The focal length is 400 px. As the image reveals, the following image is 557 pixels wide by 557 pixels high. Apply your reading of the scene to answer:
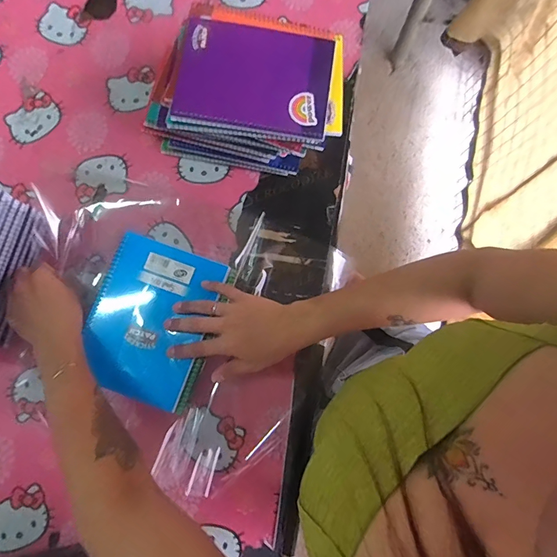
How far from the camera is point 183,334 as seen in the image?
521 millimetres

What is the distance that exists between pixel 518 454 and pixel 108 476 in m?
0.32

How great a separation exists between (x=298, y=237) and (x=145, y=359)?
0.28 meters

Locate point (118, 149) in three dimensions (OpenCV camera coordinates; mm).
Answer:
(-253, -204, 635)

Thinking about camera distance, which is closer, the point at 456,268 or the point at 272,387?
the point at 456,268

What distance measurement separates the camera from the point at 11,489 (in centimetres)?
54.0

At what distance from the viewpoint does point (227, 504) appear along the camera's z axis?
0.55 m

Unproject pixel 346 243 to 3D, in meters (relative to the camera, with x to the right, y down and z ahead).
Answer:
(0.271, -0.141, 1.599)

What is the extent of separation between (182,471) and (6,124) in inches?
23.59

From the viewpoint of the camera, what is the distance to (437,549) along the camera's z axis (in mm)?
201

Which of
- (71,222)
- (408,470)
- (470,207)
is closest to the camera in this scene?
(408,470)

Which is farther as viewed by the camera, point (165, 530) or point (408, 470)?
point (165, 530)

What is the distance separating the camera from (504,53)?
1507 mm

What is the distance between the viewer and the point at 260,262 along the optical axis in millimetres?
612

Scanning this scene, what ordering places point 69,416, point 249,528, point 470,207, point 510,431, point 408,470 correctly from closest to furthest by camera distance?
point 510,431
point 408,470
point 69,416
point 249,528
point 470,207

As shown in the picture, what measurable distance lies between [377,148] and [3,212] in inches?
63.94

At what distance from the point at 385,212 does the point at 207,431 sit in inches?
50.80

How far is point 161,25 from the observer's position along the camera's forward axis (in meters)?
0.68

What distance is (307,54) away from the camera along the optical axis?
0.54 meters

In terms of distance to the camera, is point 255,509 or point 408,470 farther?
point 255,509

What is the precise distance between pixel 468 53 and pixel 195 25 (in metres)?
1.60

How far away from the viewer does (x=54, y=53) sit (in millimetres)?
664

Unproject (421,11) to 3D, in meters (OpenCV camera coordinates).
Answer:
(0.553, -1.032, 1.557)
